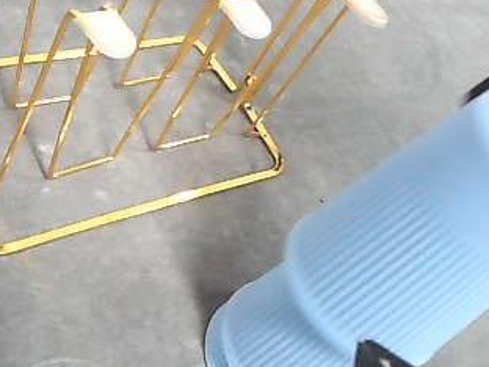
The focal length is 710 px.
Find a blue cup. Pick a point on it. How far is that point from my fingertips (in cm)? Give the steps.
Where the fingertips would meet: pixel (145, 366), depth ~ 12.3 cm
Blue cup: pixel (398, 264), depth ~ 26.7 cm
Ahead = object depth - fingertip depth = 26.7 - 12.3 = 14.4 cm
Right of the fingertips ~ 9.6 cm
Down from the fingertips ~ -0.4 cm
Straight-line distance = sqrt(ahead**2 + right**2 + down**2) = sqrt(14.4**2 + 9.6**2 + (-0.4)**2) = 17.3 cm
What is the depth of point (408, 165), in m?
0.269
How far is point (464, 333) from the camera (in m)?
0.479
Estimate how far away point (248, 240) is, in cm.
45.3
